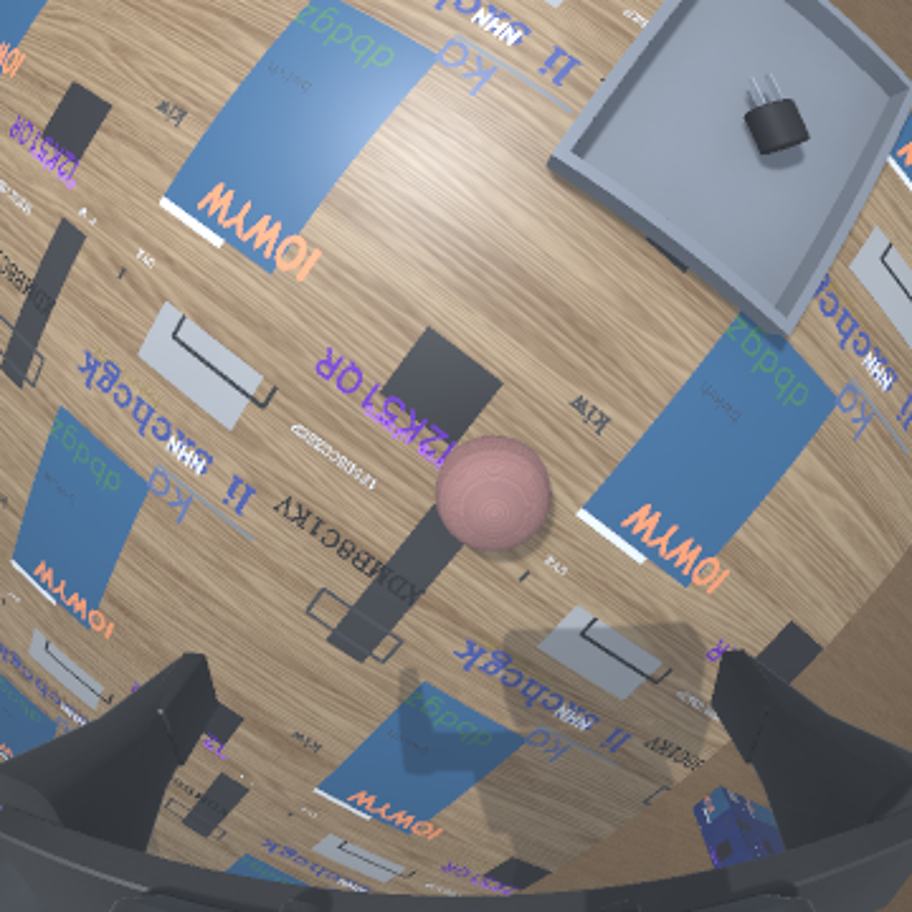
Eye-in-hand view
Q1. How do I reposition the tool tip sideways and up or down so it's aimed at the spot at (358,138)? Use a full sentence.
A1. Relative to where the gripper currently aims, the spot at (358,138) lies 2 inches to the left and 7 inches up.

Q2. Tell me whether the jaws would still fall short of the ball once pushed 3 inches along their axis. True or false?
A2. True.

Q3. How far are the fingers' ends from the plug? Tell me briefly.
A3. Distance from the fingertips to the plug: 11 inches.

